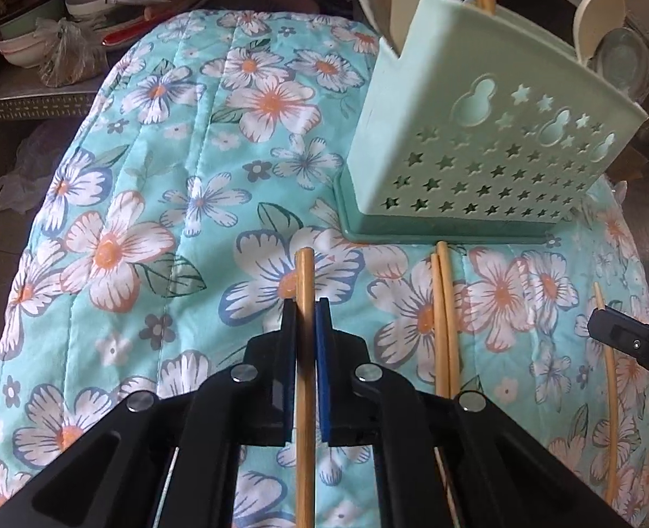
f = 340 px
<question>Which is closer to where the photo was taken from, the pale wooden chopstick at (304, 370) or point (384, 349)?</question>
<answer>the pale wooden chopstick at (304, 370)</answer>
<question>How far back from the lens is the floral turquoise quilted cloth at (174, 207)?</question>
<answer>168 millimeters</answer>
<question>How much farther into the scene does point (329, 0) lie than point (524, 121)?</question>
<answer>374 millimeters</answer>
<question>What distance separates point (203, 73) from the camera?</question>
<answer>223 millimeters</answer>
